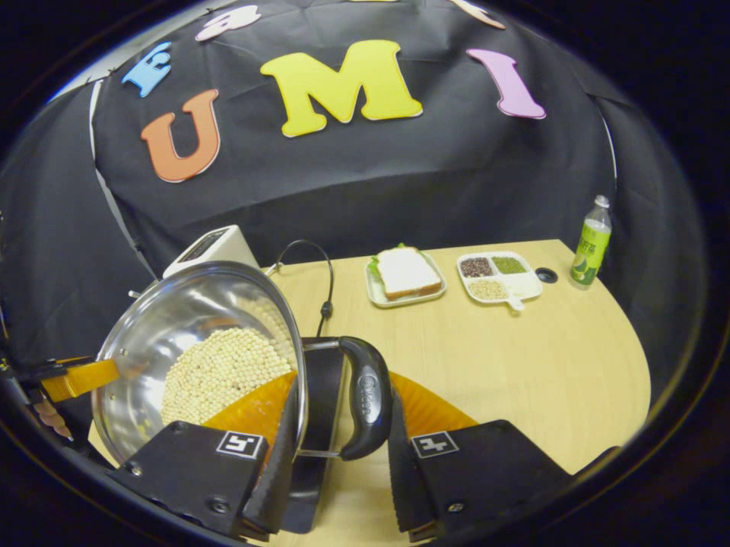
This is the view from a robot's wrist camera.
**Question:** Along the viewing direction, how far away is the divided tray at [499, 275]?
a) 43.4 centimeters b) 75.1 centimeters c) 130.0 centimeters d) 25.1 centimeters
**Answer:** a)

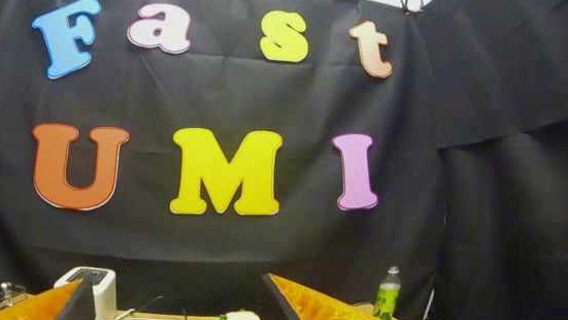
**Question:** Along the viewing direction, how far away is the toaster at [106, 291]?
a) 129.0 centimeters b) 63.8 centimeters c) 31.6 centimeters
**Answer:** b)

